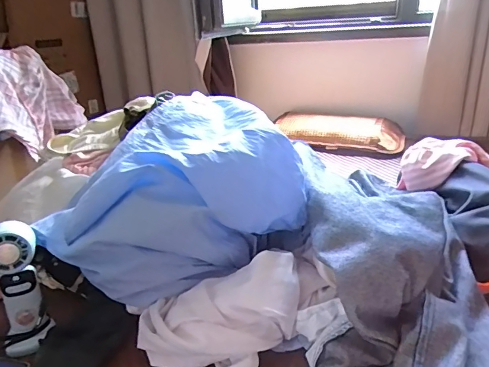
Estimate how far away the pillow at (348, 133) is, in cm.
124.5
